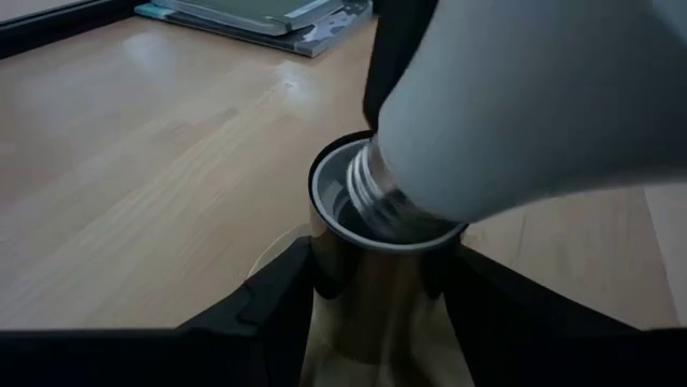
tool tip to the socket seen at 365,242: 3.8 cm
